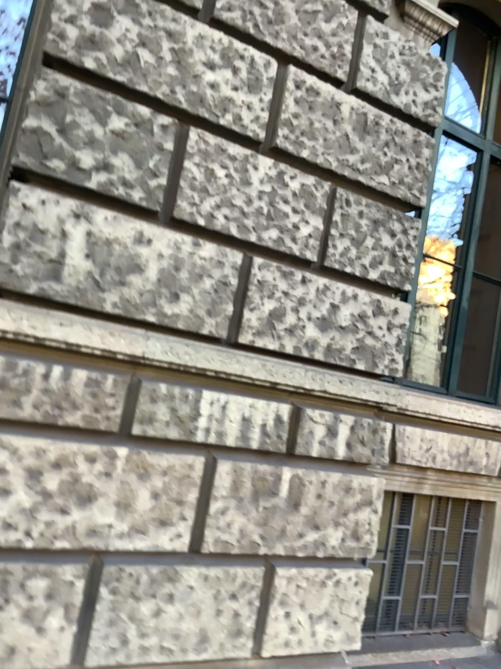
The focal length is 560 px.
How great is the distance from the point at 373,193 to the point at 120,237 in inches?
59.4

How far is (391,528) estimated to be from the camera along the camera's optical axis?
3.86 meters

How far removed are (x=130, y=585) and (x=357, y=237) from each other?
210 centimetres

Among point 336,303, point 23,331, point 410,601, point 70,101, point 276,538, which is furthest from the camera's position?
point 410,601

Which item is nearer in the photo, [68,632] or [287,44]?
[68,632]

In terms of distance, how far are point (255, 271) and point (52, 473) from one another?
4.36 feet

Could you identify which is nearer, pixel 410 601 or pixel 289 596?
pixel 289 596

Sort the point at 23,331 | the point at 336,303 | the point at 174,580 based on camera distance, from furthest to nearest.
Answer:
the point at 336,303 → the point at 174,580 → the point at 23,331

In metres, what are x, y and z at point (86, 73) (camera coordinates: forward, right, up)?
(2.45, -0.72, 1.12)

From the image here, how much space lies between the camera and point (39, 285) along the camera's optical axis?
2314mm

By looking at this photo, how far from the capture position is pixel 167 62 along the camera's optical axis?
262cm

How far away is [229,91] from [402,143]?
1.12m

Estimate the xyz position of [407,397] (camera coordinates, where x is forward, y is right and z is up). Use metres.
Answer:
(3.42, 0.96, -0.43)

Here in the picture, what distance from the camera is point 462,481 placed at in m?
3.89

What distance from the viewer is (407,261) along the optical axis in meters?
3.29

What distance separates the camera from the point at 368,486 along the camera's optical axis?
10.4ft

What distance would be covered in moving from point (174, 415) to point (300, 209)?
4.12 ft

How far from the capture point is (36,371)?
232 cm

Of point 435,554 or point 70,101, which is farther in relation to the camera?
point 435,554

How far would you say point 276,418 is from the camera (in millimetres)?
2879

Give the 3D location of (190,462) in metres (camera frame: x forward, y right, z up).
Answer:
(2.65, -0.28, -0.64)

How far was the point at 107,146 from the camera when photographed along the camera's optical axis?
2.49 m

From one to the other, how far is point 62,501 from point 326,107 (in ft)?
7.83
